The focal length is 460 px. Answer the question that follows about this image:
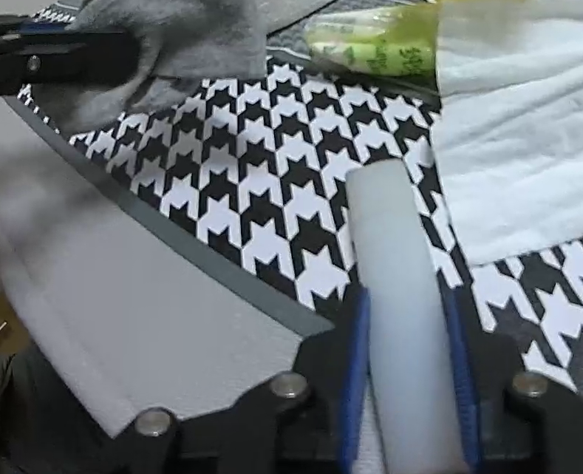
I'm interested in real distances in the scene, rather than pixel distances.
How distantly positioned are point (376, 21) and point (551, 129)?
104 millimetres

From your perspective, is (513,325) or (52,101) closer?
(513,325)

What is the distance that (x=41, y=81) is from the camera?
134 mm

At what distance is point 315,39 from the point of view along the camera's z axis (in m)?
0.211

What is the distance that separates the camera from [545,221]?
0.136m

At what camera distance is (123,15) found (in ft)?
0.458

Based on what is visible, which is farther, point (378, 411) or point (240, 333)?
point (240, 333)

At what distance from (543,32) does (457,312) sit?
0.487 feet

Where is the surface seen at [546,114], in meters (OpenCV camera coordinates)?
(0.094, -0.045, 0.145)

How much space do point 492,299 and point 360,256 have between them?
0.043m

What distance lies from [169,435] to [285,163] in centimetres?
12.9

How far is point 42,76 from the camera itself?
132mm

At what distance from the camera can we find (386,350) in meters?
0.114

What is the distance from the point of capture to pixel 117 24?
0.463ft

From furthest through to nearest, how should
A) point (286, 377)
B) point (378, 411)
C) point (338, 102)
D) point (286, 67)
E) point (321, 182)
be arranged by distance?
1. point (286, 67)
2. point (338, 102)
3. point (321, 182)
4. point (378, 411)
5. point (286, 377)

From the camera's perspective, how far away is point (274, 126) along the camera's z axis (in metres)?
0.203

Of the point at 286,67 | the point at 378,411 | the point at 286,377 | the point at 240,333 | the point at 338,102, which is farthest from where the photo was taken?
the point at 286,67

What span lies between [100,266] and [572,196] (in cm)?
17.7

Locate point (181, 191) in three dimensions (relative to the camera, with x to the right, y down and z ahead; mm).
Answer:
(-46, -17, 184)

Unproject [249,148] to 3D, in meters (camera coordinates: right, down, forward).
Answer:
(-0.019, -0.038, 0.196)

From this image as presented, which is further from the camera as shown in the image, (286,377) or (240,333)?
(240,333)

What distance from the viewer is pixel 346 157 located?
18.1cm
